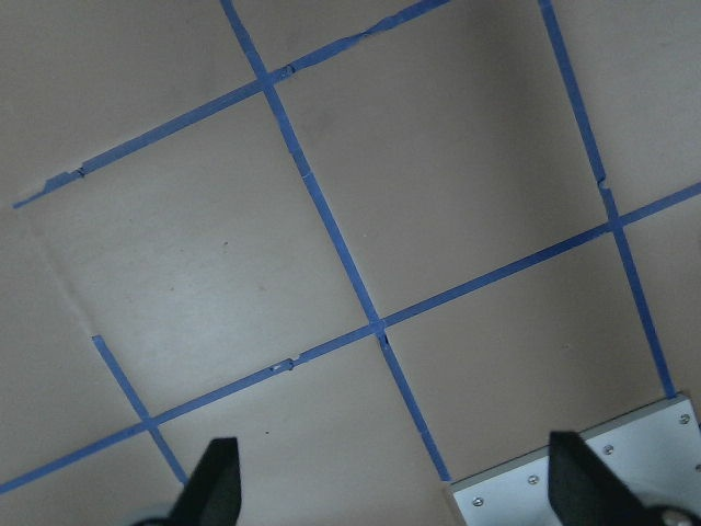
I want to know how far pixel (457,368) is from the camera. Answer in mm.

Approx. 495 mm.

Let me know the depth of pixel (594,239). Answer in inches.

Approx. 18.3 in.

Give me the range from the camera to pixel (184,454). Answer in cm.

Approx. 51.3 cm.

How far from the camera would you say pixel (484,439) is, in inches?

Approx. 20.3 in.

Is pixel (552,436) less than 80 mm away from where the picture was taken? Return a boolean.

False

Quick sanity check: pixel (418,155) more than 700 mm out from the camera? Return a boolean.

False

